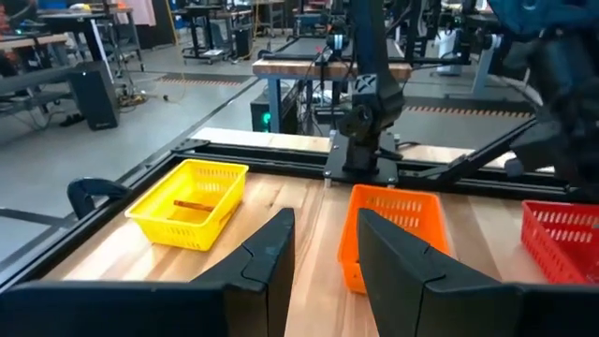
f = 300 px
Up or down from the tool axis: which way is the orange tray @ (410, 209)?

down

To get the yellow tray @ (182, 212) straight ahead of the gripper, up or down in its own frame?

down

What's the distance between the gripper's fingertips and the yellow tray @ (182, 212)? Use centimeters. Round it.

approximately 41 cm

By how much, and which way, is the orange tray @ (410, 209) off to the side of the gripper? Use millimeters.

right: 140 mm

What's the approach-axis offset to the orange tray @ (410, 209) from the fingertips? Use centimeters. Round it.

approximately 28 cm

